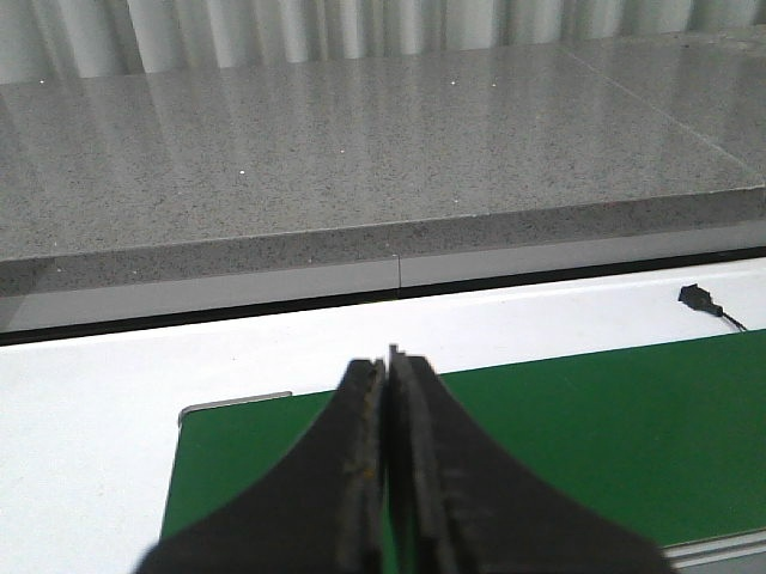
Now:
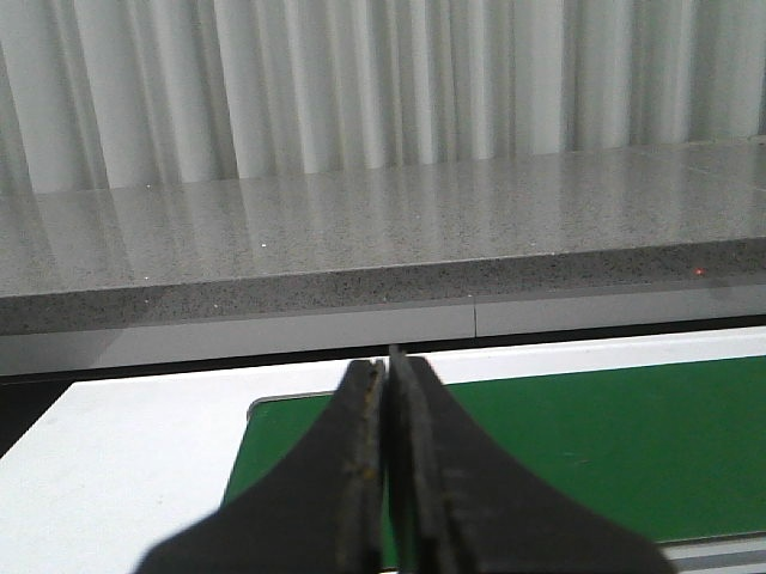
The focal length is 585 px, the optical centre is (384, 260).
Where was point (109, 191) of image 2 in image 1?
[0, 92]
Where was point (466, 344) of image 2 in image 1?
[390, 295]
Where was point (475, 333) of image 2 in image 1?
[400, 284]
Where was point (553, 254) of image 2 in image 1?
[475, 215]
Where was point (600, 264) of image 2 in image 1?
[518, 224]
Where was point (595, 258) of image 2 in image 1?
[514, 219]
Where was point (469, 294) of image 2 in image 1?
[394, 254]
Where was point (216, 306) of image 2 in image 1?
[134, 273]
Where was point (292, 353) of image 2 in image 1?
[219, 310]
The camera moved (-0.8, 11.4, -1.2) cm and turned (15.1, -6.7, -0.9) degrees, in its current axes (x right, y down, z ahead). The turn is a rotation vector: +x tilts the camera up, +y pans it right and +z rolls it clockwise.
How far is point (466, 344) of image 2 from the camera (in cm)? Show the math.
Same point in image 1: (390, 295)
Lens distortion: small
Without the rotation = (390, 295) rotated by (-15.1, 6.7, 0.9) degrees = (460, 458)
Shift in y = 458 − 344 = 114 px
Pixels from centre = 458 − 260 = 198 px
Depth = (focal length × move down − pixels from centre × move ahead) / shift = (585 × 11.4 − 198 × (-1.2)) / 114 = (6669 − (-237.6)) / 114 = 6906.6 / 114 = 60.6 cm
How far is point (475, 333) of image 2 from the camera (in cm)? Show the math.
Same point in image 1: (400, 284)
Lens distortion: small
Without the rotation = (400, 284) rotated by (-15.1, 6.7, 0.9) degrees = (470, 446)
Shift in y = 446 − 333 = 113 px
Pixels from centre = 446 − 260 = 186 px
Depth = (focal length × move down − pixels from centre × move ahead) / shift = (585 × 11.4 − 186 × (-1.2)) / 113 = (6669 − (-223.2)) / 113 = 6892.2 / 113 = 61.0 cm
